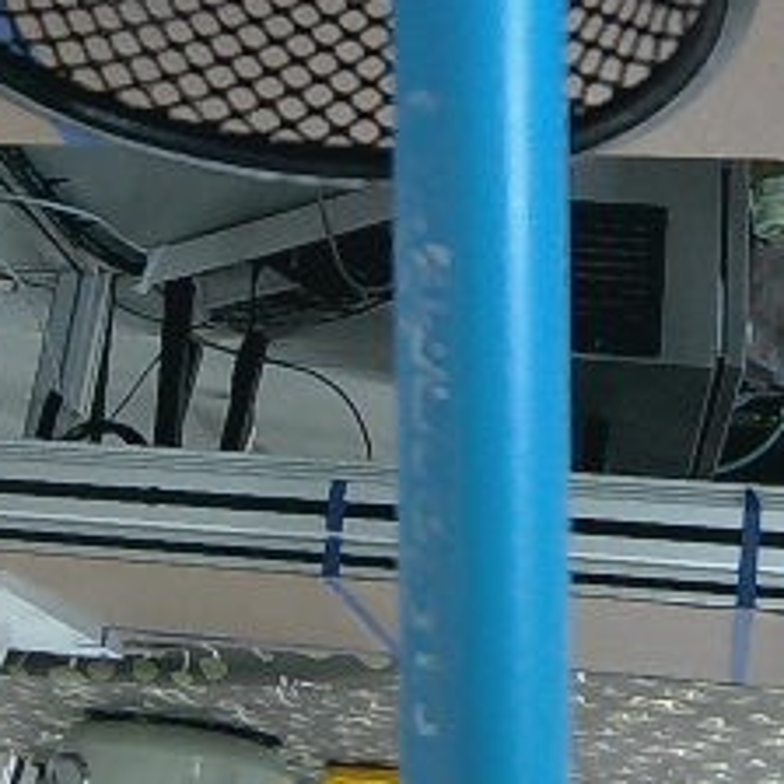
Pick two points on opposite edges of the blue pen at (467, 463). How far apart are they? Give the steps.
Physical size ≈ 1.3 cm
Endpoints: (402, 464), (570, 463)
Size in the image = √((570 - 402)² + (464 - 463)²) = 168 px
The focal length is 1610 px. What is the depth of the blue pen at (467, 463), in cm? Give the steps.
Depth = focal length · physical size / size in the image = 1610 · 1.3 / 168 = 12.5 cm
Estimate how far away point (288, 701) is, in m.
1.429
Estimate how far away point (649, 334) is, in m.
1.466
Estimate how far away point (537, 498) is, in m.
0.122
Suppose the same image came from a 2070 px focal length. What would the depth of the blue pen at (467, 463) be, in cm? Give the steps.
Depth = focal length · physical size / size in the image = 2070 · 1.3 / 168 = 16.0 cm
